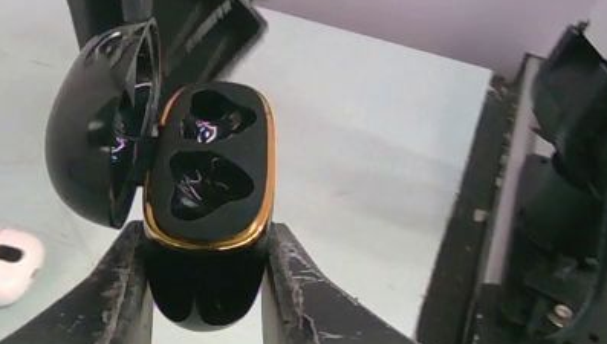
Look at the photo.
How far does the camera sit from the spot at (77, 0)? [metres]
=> About 0.270m
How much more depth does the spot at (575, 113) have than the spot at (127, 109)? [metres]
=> About 0.283m
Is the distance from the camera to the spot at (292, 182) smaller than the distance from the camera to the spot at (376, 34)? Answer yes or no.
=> Yes
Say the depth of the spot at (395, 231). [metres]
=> About 0.484m
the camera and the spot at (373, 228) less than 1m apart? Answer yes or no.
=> Yes
